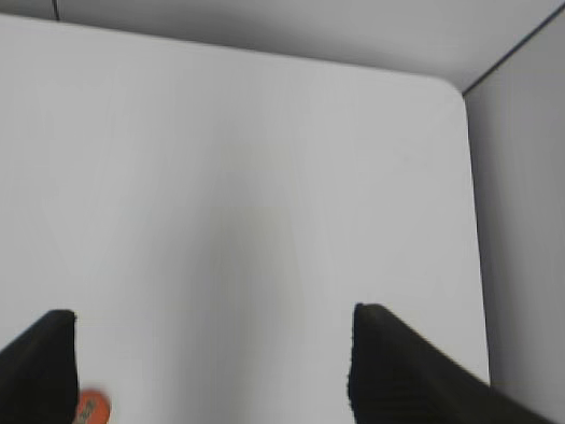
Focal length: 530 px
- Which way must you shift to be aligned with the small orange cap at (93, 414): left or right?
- Left
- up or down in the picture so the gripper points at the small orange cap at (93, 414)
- Down
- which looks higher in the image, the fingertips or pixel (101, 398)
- The fingertips
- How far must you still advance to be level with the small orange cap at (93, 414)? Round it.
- Roughly 18 cm
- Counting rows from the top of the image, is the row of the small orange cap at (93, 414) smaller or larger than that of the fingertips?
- Larger
